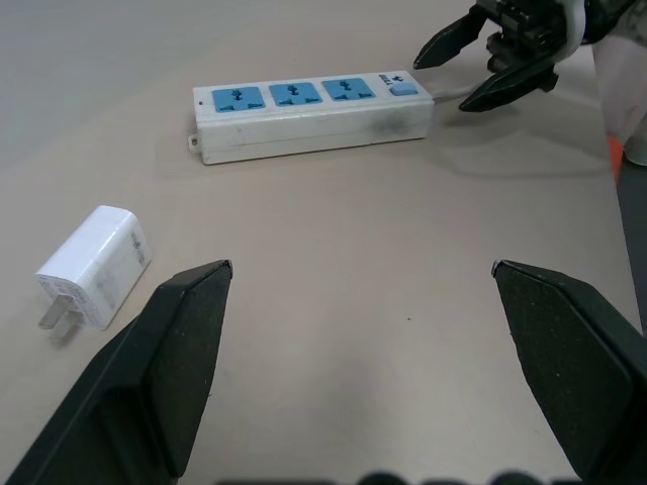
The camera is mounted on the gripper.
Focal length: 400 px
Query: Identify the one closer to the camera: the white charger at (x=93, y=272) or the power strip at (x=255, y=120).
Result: the white charger
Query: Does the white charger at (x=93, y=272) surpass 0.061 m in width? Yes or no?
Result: no
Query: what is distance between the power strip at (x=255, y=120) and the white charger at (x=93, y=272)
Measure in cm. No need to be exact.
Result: ~15 cm
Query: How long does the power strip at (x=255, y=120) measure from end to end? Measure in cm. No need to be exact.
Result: ~17 cm
